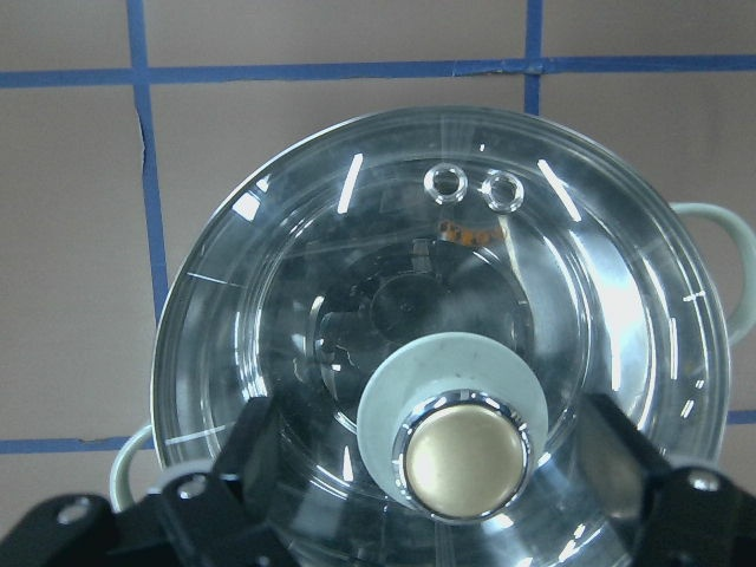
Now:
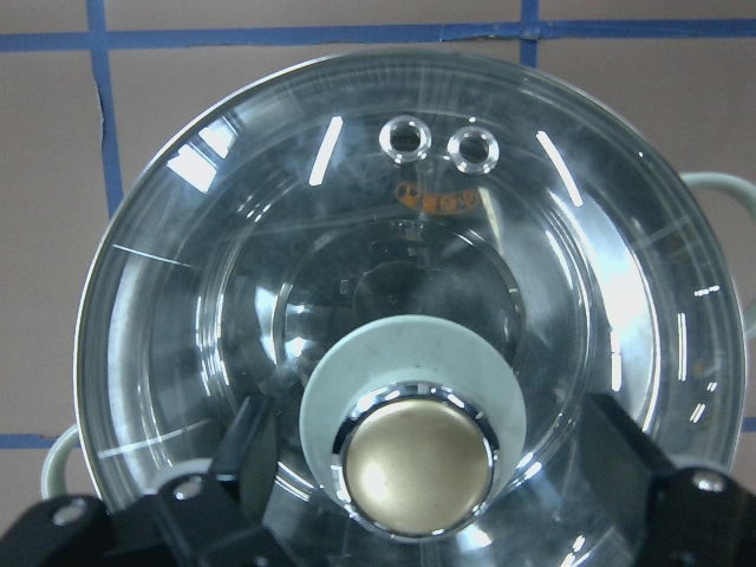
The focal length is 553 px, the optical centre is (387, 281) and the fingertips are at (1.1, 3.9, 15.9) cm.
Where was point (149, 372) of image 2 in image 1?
[209, 382]
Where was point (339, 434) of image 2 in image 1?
[398, 435]
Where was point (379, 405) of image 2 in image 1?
[432, 411]
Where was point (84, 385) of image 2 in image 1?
[158, 396]
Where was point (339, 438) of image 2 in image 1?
[399, 439]
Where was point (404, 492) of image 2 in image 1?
[454, 482]
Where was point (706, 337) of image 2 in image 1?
[695, 338]
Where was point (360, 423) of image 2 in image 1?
[417, 426]
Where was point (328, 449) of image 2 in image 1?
[387, 448]
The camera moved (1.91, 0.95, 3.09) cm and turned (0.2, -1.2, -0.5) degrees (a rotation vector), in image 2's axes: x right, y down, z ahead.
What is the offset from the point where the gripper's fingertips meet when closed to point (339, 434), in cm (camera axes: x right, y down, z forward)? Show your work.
In image 1: (398, 435)
Lens distortion: small
Without the rotation = (398, 435) rotated by (-0.2, 1.2, 0.5) degrees = (408, 437)
Parallax in x = 408 - 339 = 69 px
Pixels from centre = 408 - 387 = 21 px
Depth = (focal length * move right - pixels from centre * move ahead) / parallax = (553 * 1.91 - 21 * 3.09) / 69 = (1056.23 - 64.89) / 69 = 991.34 / 69 = 14.4 cm
Right of the camera = (x - centre x) * depth / focal length = (339 - 387) * 14.4 / 553 = -1.2 cm
Down from the camera = (y - centre y) * depth / focal length = (434 - 281) * 14.4 / 553 = 4.0 cm
Offset = (right, down, depth) - fingertips = (-1.2, 4.0, 14.4) - (1.1, 3.9, 15.9) = (-2.3, 0.1, -1.5) cm
Would closing now pinch that exact spot? maybe
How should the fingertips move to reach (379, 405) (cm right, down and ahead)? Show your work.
In image 1: (432, 411)
Lens distortion: small
Without the rotation = (432, 411) rotated by (-0.2, 1.2, 0.5) degrees = (443, 414)
Parallax in x = 443 - 379 = 64 px
Pixels from centre = 443 - 387 = 56 px
Depth = (focal length * move right - pixels from centre * move ahead) / parallax = (553 * 1.91 - 56 * 3.09) / 64 = (1056.23 - 173.04) / 64 = 883.19 / 64 = 13.8 cm
Right of the camera = (x - centre x) * depth / focal length = (379 - 387) * 13.8 / 553 = -0.2 cm
Down from the camera = (y - centre y) * depth / focal length = (405 - 281) * 13.8 / 553 = 3.1 cm
Offset = (right, down, depth) - fingertips = (-0.2, 3.1, 13.8) - (1.1, 3.9, 15.9) = (-1.3, -0.8, -2.1) cm
Would closing now pinch that exact spot? maybe
